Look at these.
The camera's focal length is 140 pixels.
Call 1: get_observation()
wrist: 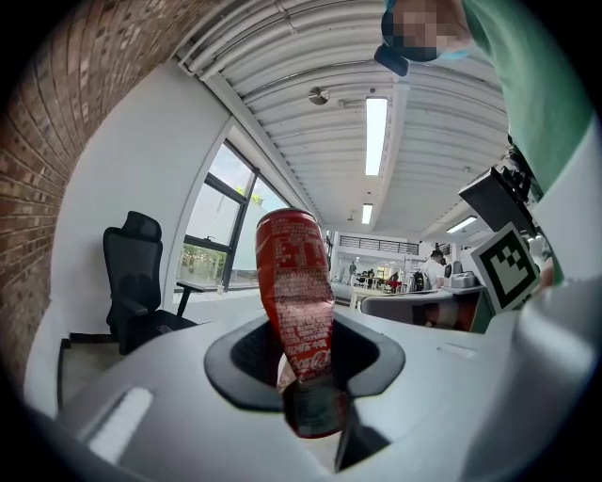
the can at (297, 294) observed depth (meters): 0.08
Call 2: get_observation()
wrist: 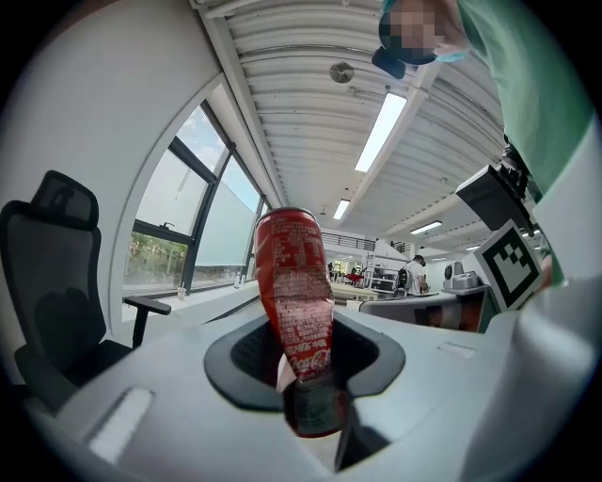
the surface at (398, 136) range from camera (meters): 1.24
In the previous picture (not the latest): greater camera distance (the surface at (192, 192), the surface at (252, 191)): surface at (252, 191)
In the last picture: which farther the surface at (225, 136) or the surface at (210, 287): surface at (210, 287)
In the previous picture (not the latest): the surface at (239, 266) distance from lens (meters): 2.35
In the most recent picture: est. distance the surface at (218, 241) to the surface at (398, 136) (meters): 2.85
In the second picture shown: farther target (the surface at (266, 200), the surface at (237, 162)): surface at (266, 200)
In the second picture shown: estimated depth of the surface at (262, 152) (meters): 2.07
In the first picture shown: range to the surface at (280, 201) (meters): 3.37
